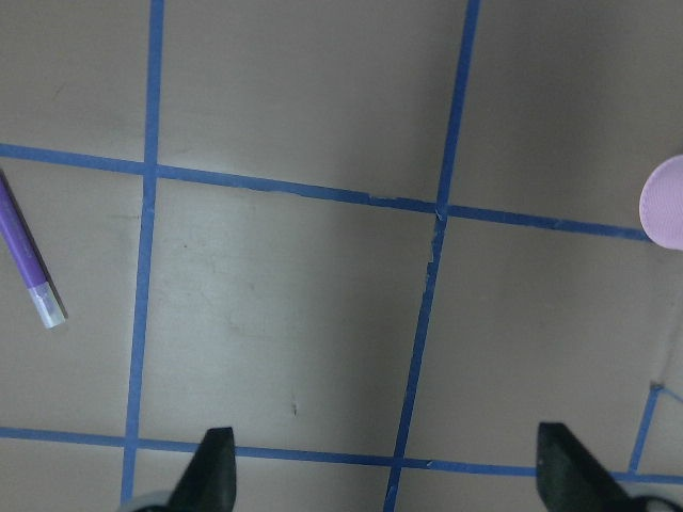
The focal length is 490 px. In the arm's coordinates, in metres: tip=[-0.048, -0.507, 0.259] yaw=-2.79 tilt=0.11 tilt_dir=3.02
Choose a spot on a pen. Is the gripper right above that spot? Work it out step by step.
Pen: at (15, 235)
Spot straight below the gripper: (329, 274)
Error right in the picture ≈ -0.245 m
Error up in the picture ≈ 0.044 m
Picture right, in the arm's axes = (cos(yaw), sin(yaw)) = (cos(-2.79), sin(-2.79)) = (-0.939, -0.344)
Picture up, in the arm's axes = (-sin(yaw), cos(yaw)) = (0.344, -0.939)
Move = error right × picture right + error up × picture up = -0.245 × (-0.939, -0.344) + 0.044 × (0.344, -0.939) = (0.245, 0.043) m
Goal = tip + move = (-0.048, -0.507) + (0.245, 0.043) = (0.197, -0.464) m
Length of the move = √(0.245² + 0.043²) = 0.249 m
Lined up (within 0.02 m)? 0.249 ≥ 0.02, so no
